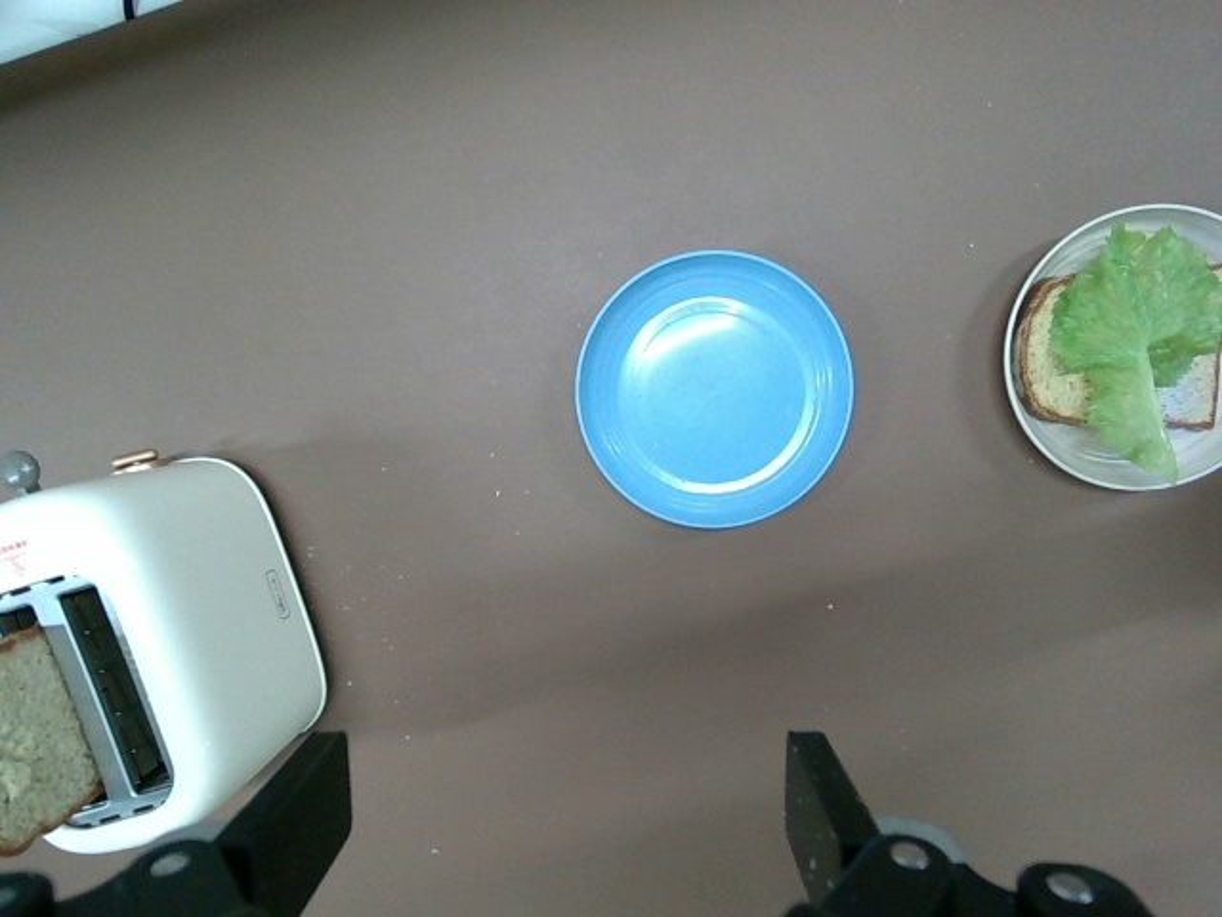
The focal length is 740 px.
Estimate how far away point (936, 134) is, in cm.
53.0
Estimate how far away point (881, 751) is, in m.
0.580
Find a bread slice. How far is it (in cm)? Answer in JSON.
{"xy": [48, 772], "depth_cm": 41.4}
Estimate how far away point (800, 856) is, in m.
0.137
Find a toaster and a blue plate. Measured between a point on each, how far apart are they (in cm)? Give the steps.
Toaster: pixel (155, 577), depth ≈ 43.5 cm
Blue plate: pixel (715, 367), depth ≈ 54.7 cm
Difference across the image ≈ 37.3 cm
Depth difference = 54.7 - 43.5 = 11.2 cm
Total distance = sqrt(difference across the image^2 + depth difference^2) = sqrt(37.3^2 + 11.2^2) = 38.9 cm
